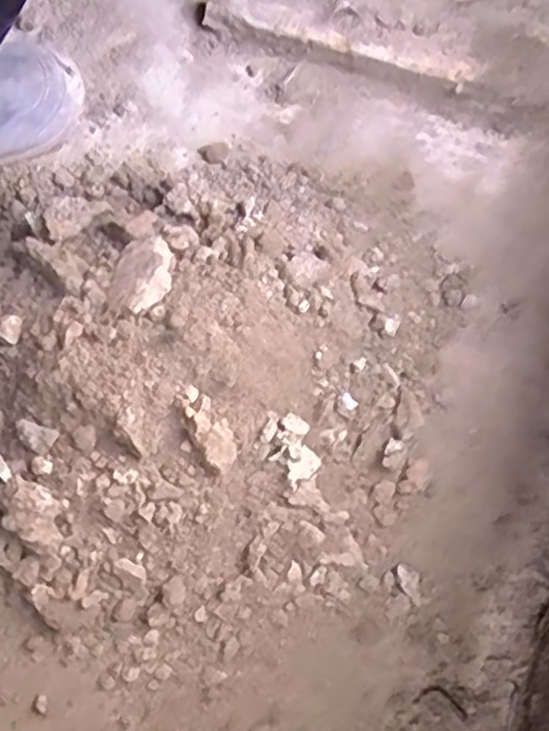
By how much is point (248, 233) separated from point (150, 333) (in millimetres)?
111

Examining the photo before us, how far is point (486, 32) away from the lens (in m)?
0.59

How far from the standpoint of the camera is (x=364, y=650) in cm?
50.3

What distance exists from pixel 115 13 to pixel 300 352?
0.35 meters

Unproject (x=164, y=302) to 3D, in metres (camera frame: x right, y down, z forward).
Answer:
(-0.071, -0.041, 0.464)

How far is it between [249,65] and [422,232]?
210 mm

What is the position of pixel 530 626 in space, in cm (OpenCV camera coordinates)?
(17.8, 18.2, 50.8)

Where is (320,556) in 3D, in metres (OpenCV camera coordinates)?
(0.032, 0.133, 0.502)

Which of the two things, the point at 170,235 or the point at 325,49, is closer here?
the point at 170,235

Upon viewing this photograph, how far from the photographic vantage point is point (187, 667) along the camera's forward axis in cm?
49.3

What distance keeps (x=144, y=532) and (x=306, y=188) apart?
292mm

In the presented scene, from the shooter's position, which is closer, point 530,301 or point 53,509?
point 53,509

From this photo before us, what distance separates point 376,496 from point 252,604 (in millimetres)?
117

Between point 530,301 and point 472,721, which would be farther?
point 530,301

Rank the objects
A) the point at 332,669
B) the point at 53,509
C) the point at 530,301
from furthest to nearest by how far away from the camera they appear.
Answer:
the point at 530,301
the point at 332,669
the point at 53,509

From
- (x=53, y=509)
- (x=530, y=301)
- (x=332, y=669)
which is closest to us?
(x=53, y=509)

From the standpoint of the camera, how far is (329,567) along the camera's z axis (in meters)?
0.50

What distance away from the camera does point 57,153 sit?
585 millimetres

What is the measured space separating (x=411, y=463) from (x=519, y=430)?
88mm

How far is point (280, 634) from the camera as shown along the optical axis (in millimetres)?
499

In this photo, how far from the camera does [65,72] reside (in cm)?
55.9

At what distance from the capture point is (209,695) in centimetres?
48.9

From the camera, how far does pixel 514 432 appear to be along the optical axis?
1.780 ft
